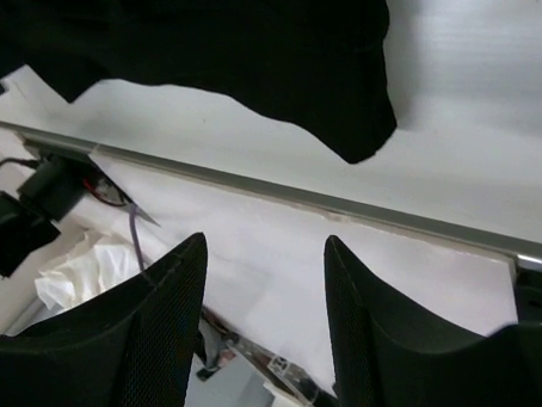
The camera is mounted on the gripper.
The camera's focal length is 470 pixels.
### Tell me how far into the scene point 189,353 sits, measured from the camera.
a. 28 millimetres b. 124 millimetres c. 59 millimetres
b

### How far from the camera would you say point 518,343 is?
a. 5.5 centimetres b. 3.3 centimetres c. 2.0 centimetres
b

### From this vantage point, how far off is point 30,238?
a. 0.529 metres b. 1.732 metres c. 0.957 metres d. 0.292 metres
a

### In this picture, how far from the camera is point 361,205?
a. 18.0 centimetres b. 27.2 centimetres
b

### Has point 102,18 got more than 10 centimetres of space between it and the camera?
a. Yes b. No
a

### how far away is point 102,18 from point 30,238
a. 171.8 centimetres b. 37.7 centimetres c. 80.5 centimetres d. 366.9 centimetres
b

